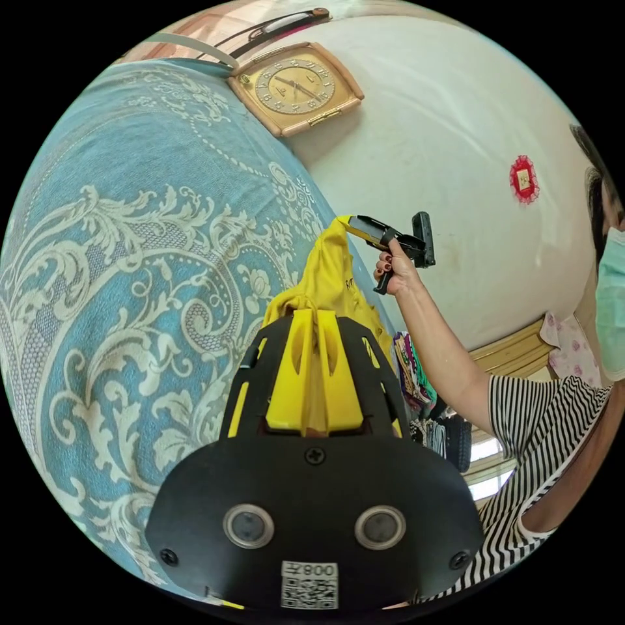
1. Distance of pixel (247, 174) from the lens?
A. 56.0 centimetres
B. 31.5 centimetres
B
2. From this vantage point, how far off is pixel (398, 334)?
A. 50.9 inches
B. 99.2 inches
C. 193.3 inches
A
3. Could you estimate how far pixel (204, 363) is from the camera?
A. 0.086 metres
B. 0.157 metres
B
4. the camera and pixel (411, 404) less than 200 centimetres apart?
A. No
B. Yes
B
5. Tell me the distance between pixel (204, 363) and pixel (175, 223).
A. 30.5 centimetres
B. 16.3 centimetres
B
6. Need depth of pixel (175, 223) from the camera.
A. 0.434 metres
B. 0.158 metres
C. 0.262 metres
B
